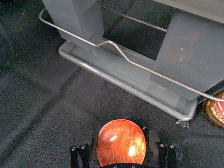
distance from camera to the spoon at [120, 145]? 0.177 m
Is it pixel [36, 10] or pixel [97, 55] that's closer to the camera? pixel [97, 55]
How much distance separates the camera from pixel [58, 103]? 0.220 m
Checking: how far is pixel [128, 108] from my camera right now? 0.211 m
